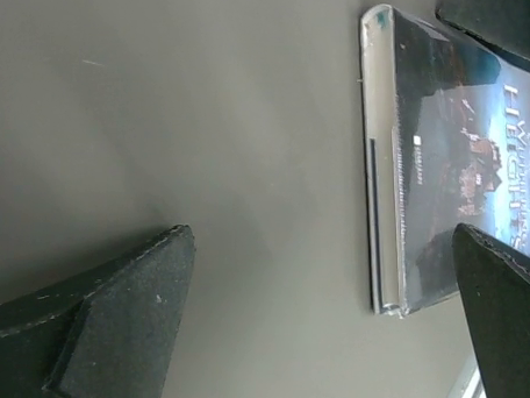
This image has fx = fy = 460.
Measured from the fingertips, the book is 0.145 metres away.
